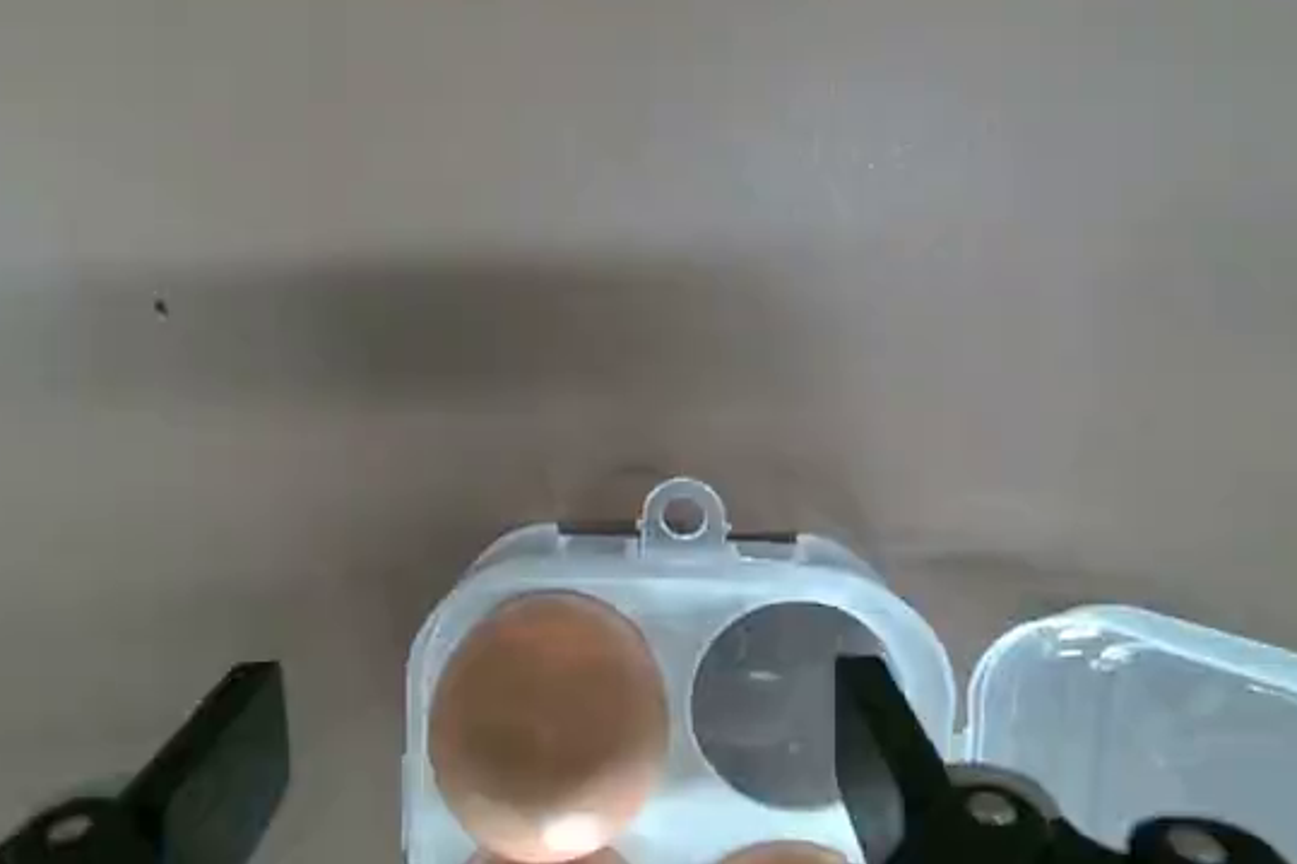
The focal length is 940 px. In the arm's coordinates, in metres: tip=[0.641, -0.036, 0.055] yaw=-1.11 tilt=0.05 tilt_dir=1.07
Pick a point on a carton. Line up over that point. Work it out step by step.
Carton: pixel (679, 684)
Where the gripper would land: (572, 642)
Offset right in the image ≈ 0.019 m
Offset up in the image ≈ -0.014 m
Image right, in the arm's axes = (cos(yaw), sin(yaw)) = (cos(-1.11), sin(-1.11)) = (0.445, -0.896)
Image up, in the arm's axes = (-sin(yaw), cos(yaw)) = (0.896, 0.445)
Move = offset right · image right + offset up · image up = 0.019 · (0.445, -0.896) + (-0.014) · (0.896, 0.445) = (-0.004, -0.023) m
Target = tip + move = (0.641, -0.036) + (-0.004, -0.023) = (0.637, -0.059) m
Distance to move = √((-0.004)² + (-0.023)²) = 0.023 m
Already lined up (within 0.02 m)? 0.023 ≥ 0.02, so no
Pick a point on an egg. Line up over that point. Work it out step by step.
Egg: pixel (547, 720)
Where the gripper would land: (572, 642)
Offset right in the image ≈ -0.004 m
Offset up in the image ≈ -0.011 m
Image right, in the arm's axes = (cos(yaw), sin(yaw)) = (cos(-1.11), sin(-1.11)) = (0.445, -0.896)
Image up, in the arm's axes = (-sin(yaw), cos(yaw)) = (0.896, 0.445)
Move = offset right · image right + offset up · image up = -0.004 · (0.445, -0.896) + (-0.011) · (0.896, 0.445) = (-0.012, -0.001) m
Target = tip + move = (0.641, -0.036) + (-0.012, -0.001) = (0.629, -0.037) m
Distance to move = √((-0.012)² + (-0.001)²) = 0.012 m
Already lined up (within 0.02 m)? 0.012 < 0.02, so yes
